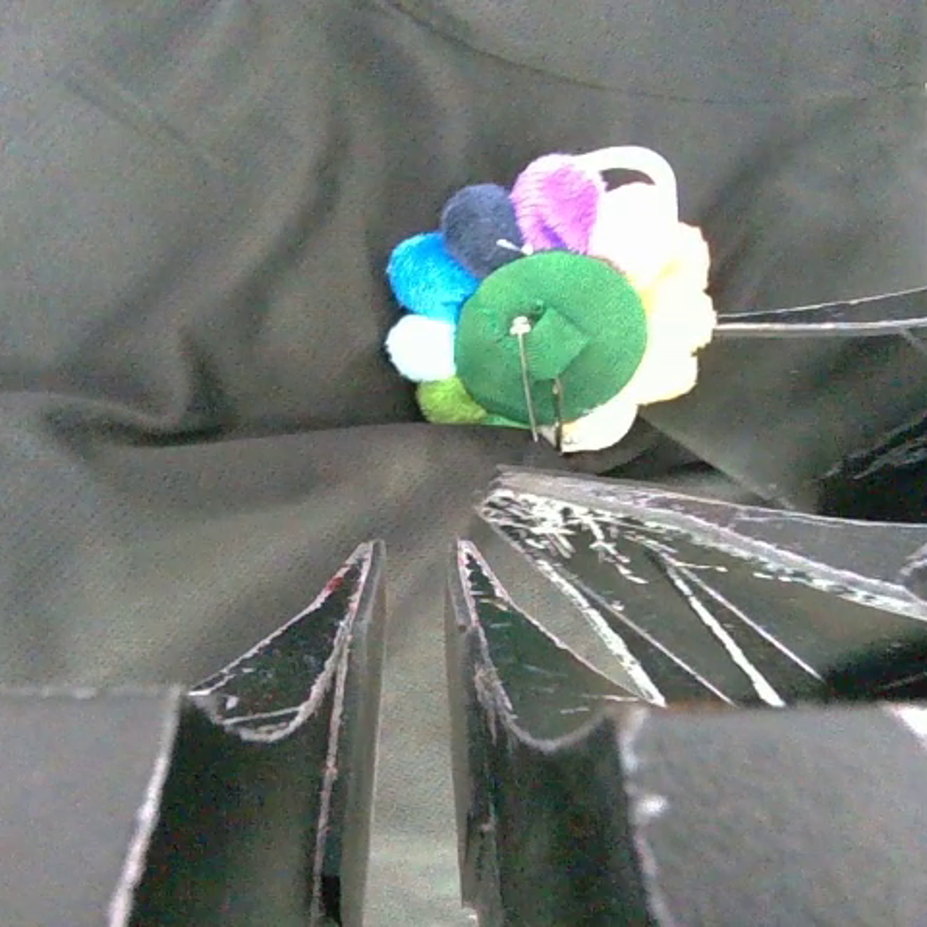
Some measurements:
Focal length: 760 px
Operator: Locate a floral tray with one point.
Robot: Not in the image.
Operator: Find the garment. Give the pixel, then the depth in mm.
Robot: column 84, row 232, 143mm
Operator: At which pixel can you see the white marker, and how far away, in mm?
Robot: Not in frame.
